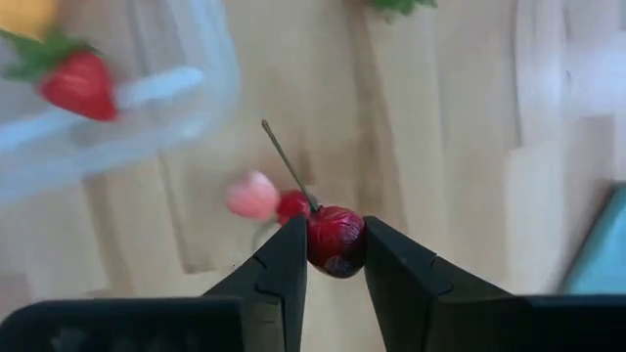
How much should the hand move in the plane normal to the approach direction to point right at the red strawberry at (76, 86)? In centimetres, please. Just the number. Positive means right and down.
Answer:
-12.1, -4.2
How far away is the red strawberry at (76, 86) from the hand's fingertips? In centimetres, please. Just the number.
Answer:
14.0
